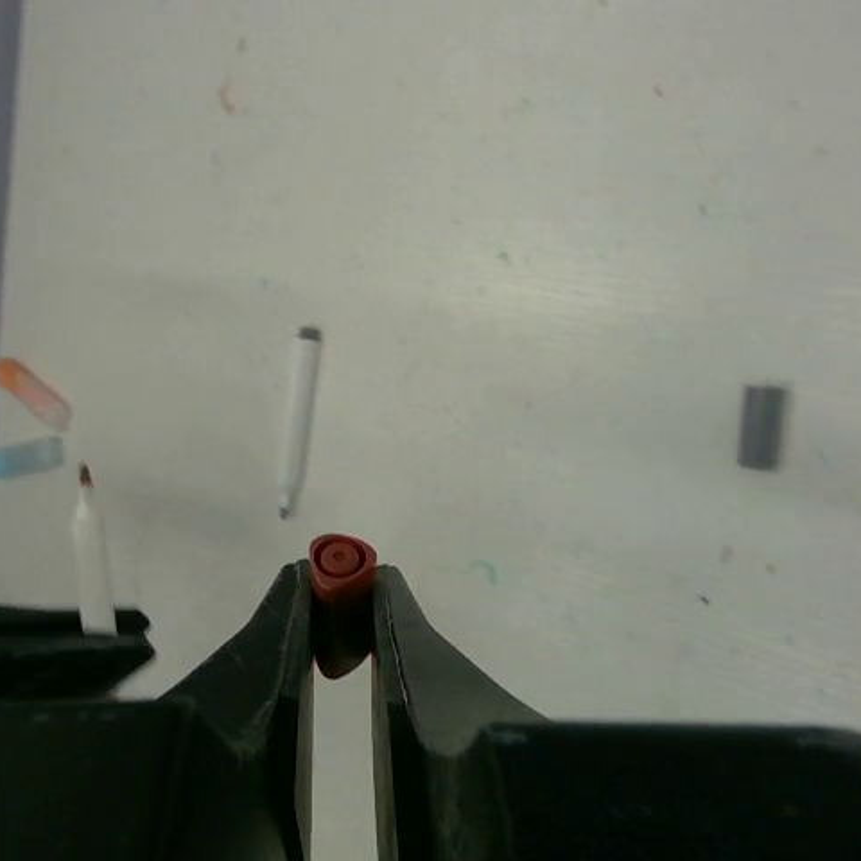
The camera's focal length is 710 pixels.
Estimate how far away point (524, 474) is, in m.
0.322
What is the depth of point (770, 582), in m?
0.260
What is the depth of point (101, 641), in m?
0.285
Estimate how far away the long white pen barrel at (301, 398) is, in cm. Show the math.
True span: about 11.1 cm
Edge pixels: (288, 516), (309, 327)
Apparent span = sqrt((309 - 288)^2 + (516 - 327)^2) = 190 px
Distance from the camera = focal length * true span / apparent span = 710 * 11.1 / 190 = 41.5 cm
